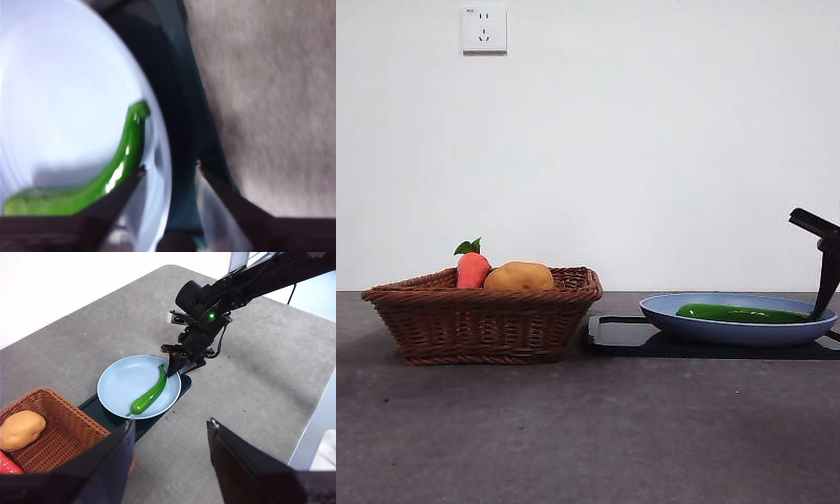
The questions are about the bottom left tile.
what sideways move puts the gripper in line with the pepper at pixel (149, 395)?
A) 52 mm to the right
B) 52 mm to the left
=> B
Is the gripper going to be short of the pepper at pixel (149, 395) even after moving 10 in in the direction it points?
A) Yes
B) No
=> A
